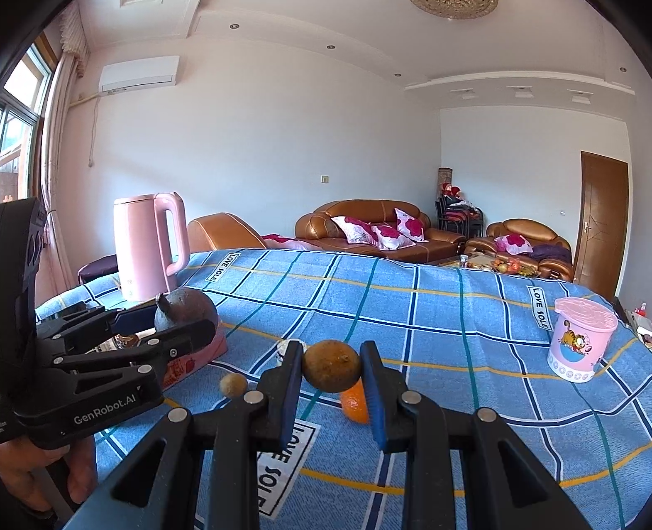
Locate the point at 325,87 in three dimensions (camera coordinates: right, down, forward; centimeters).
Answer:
(-1.2, -217.8, 256.1)

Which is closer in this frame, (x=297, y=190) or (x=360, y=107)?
(x=297, y=190)

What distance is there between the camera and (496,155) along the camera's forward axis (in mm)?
3182

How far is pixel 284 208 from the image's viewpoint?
8.735 ft

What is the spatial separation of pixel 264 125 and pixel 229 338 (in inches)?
101.44

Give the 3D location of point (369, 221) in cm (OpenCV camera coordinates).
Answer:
(50.3, -50.1, 287.7)

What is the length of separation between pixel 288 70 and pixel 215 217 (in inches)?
84.29

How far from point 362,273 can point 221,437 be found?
0.401m

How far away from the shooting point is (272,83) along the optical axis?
2212 millimetres

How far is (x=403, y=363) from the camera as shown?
264mm

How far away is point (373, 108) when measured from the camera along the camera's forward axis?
302.8 cm

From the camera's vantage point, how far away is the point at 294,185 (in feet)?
8.732

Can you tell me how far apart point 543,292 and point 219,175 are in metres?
2.501

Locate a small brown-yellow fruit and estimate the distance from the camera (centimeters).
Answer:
(332, 365), 10.4 centimeters

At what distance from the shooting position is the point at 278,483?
128 mm

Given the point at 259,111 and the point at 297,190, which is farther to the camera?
the point at 297,190

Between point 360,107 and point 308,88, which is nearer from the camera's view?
point 308,88

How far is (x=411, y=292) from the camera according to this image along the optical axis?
0.391 metres
